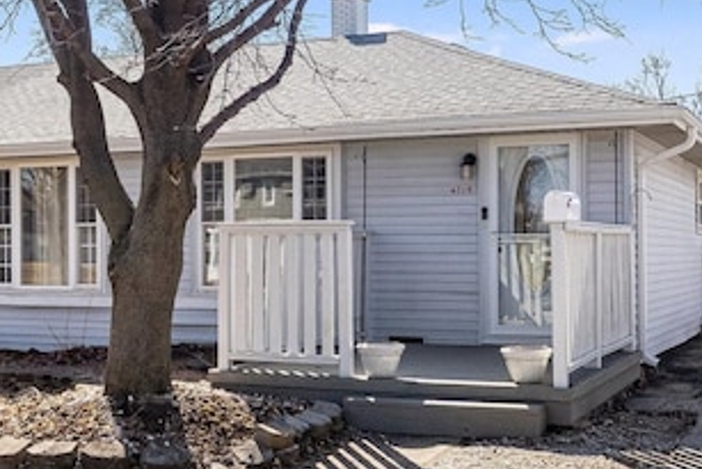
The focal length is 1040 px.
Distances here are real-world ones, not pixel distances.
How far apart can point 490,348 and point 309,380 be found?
2.61m

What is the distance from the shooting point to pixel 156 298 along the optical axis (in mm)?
6919

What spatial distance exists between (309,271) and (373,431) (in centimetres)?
127

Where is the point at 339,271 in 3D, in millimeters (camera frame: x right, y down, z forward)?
(-85, 264, 7562)

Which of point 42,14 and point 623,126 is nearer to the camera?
point 42,14

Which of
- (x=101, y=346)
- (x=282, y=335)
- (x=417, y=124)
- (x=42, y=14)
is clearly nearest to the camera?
(x=42, y=14)

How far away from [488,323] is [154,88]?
4.52 metres

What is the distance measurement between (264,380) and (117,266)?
1.65 meters

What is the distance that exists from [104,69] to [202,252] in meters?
4.59

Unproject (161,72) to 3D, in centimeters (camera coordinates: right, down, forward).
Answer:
(-127, -108, 687)

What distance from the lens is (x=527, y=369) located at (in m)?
7.27

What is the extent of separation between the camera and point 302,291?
792cm

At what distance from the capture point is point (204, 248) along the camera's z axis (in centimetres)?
1127

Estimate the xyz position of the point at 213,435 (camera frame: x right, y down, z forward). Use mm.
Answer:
(-864, 1262, 6561)

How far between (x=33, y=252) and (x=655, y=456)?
805 centimetres

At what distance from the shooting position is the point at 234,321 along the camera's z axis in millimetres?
8146

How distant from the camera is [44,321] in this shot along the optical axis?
12152 millimetres

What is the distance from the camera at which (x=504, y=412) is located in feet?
23.4

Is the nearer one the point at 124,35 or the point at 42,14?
the point at 42,14

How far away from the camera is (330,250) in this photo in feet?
25.1

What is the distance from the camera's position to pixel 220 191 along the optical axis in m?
11.2

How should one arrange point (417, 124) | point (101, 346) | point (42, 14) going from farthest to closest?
point (101, 346) > point (417, 124) > point (42, 14)
